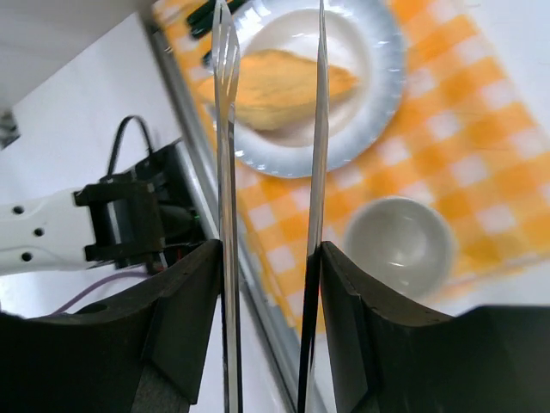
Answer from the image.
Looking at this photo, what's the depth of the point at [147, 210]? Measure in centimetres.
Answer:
30.9 centimetres
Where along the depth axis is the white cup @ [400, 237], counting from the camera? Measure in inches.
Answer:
12.2 inches
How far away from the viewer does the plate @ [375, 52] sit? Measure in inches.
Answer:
12.9 inches
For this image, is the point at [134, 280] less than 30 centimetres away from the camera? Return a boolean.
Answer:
False
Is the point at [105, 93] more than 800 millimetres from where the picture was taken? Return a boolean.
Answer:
False
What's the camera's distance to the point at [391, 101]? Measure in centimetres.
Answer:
31.7 centimetres
